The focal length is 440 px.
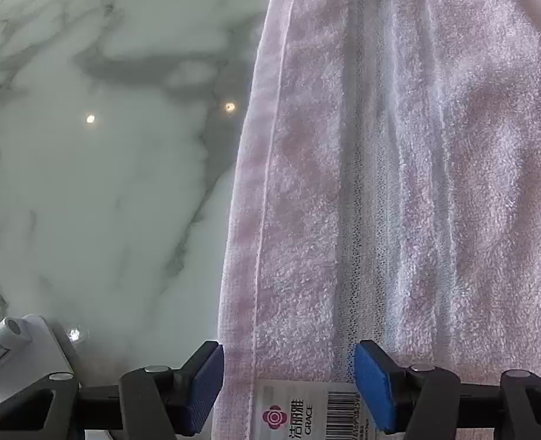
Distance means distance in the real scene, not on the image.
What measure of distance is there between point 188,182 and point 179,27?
0.105m

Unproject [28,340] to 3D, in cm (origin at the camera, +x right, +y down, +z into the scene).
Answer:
(-10.9, 5.2, 17.1)

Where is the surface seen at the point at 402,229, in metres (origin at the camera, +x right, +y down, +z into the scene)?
(0.054, 0.004, 0.177)

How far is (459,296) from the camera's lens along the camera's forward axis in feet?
0.535

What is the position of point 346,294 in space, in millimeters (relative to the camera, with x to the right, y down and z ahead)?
(30, 29, 170)

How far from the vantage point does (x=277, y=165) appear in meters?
0.195

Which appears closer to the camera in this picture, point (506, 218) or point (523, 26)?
point (506, 218)

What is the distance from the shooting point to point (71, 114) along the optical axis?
0.227 meters

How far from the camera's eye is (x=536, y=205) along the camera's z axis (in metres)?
0.171

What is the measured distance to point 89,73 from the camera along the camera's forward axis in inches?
9.30

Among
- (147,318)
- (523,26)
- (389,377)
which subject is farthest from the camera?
(523,26)

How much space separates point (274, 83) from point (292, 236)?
0.080 m

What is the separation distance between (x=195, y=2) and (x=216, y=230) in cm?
15.1

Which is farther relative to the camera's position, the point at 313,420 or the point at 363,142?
the point at 363,142

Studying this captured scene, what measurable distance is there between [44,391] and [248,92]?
16.7 cm

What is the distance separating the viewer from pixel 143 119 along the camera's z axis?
0.216 metres

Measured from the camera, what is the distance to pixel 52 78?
0.792 ft

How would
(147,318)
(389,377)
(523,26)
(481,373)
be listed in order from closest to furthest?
(389,377), (481,373), (147,318), (523,26)

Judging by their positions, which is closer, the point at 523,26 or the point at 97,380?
the point at 97,380

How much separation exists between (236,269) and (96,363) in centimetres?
7.5

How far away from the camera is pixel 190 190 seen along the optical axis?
197 millimetres

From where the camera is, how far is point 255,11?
0.234 m
